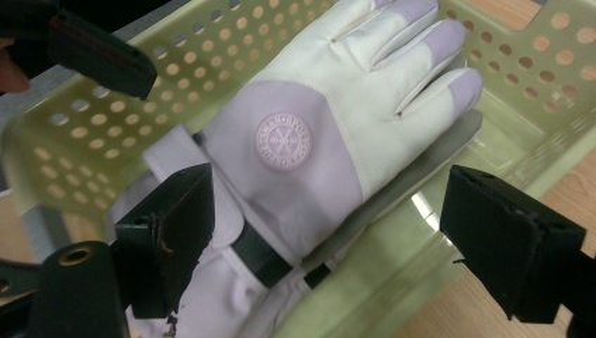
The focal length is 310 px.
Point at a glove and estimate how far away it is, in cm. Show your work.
Pixel: (332, 120)
Opposite edges: (236, 95), (350, 212)
Size in the image = sqrt((350 - 236)^2 + (212 - 95)^2) = 163 px
Actual size: about 8.9 cm
Distance from the camera = focal length * actual size / size in the image = 310 * 8.9 / 163 = 16.9 cm
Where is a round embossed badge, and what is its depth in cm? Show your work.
Pixel: (284, 144)
Opposite edges: (256, 142), (311, 142)
Size in the image = 311 - 256 = 55 px
Actual size: about 2.8 cm
Distance from the camera = focal length * actual size / size in the image = 310 * 2.8 / 55 = 15.8 cm
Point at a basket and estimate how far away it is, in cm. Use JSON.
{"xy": [75, 141], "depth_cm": 20.3}
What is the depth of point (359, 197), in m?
0.151
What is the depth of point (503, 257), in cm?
7.2
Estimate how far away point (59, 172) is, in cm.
18.5
